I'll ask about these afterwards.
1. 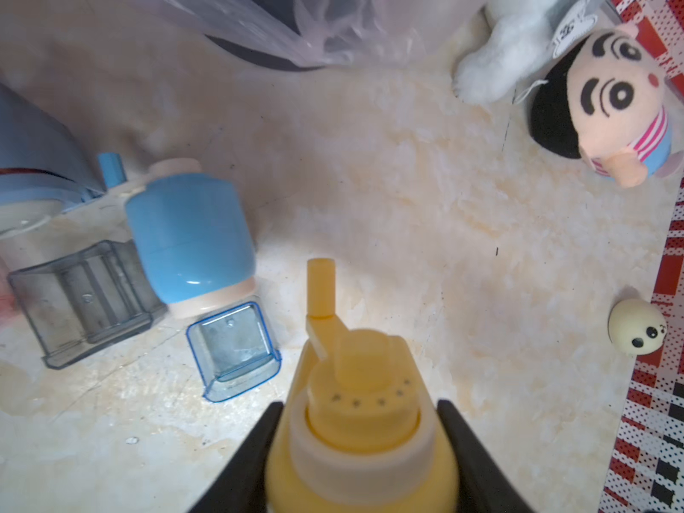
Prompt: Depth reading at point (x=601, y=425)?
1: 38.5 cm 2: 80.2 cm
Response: 1

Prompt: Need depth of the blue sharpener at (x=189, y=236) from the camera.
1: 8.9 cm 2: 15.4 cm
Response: 2

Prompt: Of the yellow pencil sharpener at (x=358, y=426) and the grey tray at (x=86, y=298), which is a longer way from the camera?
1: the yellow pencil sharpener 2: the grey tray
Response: 2

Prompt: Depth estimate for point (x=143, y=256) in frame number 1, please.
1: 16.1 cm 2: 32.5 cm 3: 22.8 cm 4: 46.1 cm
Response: 1

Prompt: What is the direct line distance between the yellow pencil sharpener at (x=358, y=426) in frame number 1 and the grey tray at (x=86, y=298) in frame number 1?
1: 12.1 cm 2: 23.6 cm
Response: 2

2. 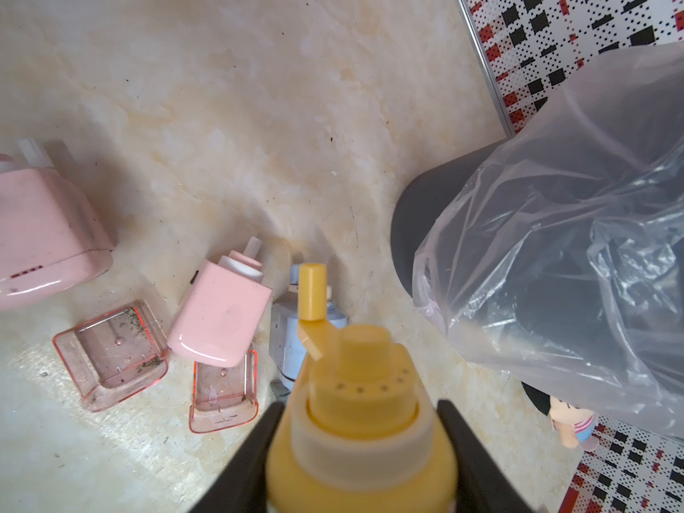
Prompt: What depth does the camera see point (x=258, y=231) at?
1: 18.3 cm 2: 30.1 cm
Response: 2

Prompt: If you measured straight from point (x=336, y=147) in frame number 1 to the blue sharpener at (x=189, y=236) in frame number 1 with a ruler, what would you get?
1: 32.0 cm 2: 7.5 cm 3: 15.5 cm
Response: 3

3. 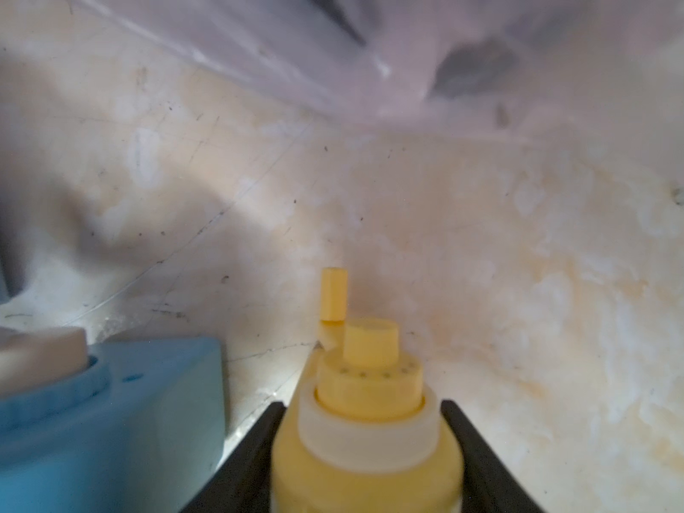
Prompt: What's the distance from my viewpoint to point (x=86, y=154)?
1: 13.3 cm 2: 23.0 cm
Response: 1

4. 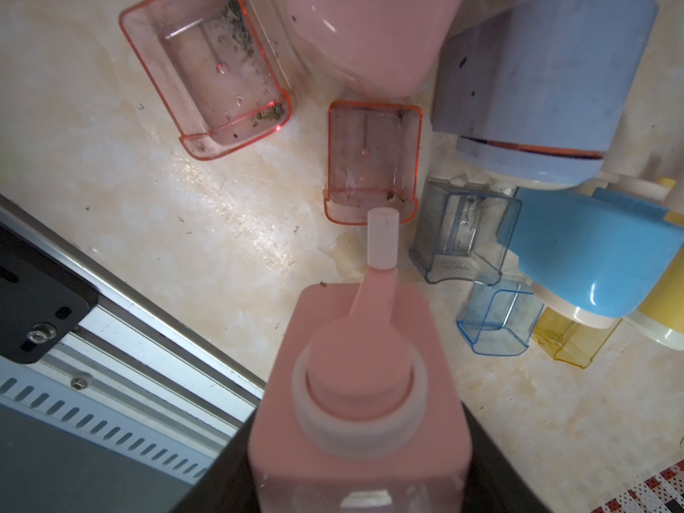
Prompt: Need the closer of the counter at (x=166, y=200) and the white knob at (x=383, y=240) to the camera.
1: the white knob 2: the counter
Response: 1

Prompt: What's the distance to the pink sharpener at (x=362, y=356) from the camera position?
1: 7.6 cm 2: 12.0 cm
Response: 1

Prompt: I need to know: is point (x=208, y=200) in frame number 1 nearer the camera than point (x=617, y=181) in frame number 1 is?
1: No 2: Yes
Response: 2

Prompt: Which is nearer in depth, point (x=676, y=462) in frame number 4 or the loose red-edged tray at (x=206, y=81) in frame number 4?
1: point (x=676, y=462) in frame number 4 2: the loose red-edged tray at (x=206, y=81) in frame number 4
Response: 2

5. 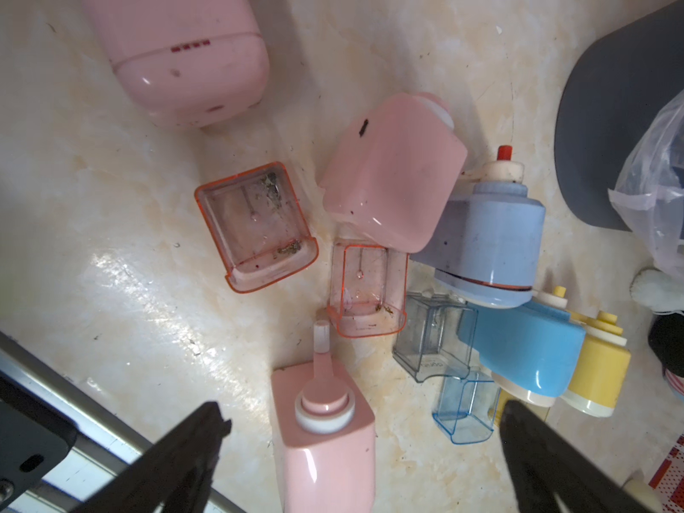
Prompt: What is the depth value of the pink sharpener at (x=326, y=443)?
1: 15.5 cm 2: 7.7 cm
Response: 1

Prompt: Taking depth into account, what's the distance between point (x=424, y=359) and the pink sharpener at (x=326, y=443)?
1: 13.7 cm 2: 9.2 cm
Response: 1

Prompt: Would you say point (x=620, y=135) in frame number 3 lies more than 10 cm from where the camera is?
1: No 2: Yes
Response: 2

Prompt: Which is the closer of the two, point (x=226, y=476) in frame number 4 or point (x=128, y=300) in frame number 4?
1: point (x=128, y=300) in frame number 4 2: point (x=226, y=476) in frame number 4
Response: 2

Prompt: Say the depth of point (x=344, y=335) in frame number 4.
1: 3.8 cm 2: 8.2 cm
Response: 2

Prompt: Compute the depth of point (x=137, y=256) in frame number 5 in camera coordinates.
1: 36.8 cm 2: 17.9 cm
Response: 2

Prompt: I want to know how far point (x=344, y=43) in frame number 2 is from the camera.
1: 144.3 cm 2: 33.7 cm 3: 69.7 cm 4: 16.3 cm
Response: 2

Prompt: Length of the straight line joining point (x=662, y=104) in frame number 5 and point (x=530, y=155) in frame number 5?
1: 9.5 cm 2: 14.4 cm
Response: 1

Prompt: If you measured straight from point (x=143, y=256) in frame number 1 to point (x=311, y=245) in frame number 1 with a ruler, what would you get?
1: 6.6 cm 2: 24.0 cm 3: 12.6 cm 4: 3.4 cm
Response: 3

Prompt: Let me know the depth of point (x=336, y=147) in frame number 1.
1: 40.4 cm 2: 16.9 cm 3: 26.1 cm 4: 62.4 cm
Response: 3

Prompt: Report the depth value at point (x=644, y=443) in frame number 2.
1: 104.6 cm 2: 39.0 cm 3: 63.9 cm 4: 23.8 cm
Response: 3

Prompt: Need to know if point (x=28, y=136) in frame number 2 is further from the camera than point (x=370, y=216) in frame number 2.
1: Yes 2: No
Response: 2

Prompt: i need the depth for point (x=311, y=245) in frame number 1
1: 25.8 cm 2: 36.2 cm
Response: 1

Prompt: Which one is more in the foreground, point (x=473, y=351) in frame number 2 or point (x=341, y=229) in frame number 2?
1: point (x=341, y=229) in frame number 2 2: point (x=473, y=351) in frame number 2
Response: 2

